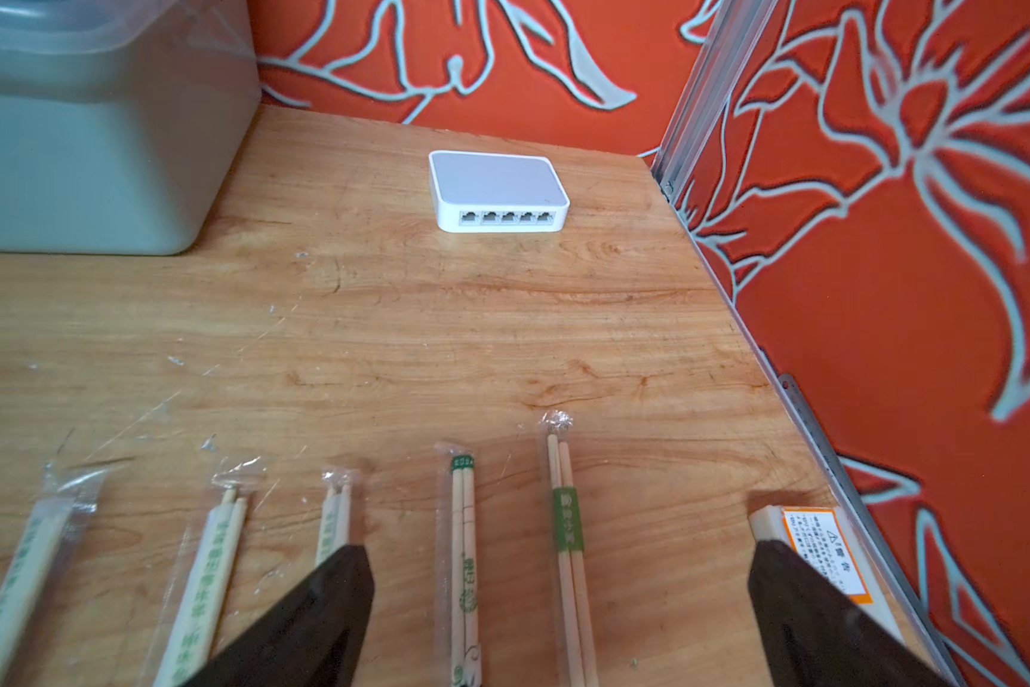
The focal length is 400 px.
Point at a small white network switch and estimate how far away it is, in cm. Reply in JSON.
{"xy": [495, 193], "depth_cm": 31.0}
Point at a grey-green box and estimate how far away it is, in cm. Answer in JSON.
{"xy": [129, 73], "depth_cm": 16.5}
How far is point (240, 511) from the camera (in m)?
0.165
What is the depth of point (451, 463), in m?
0.201
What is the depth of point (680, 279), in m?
0.340
